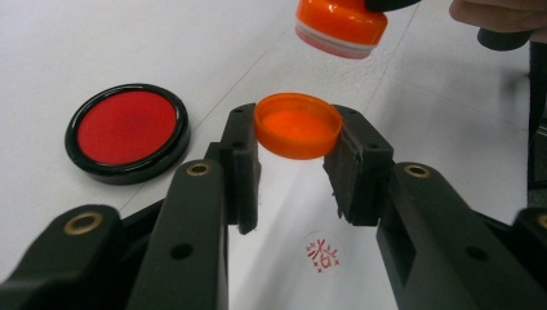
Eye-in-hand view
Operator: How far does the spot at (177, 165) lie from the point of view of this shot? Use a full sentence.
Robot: From the lens, the spot at (177, 165) is about 164 millimetres away.
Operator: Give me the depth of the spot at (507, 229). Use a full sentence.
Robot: The camera sees the spot at (507, 229) at a depth of 62 millimetres.
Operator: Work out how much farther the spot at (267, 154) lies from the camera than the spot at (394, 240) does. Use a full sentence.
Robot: The range offset of the spot at (267, 154) beyond the spot at (394, 240) is 98 millimetres.
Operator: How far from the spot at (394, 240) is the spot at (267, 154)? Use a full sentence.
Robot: The vector from the spot at (267, 154) to the spot at (394, 240) has a length of 107 millimetres.
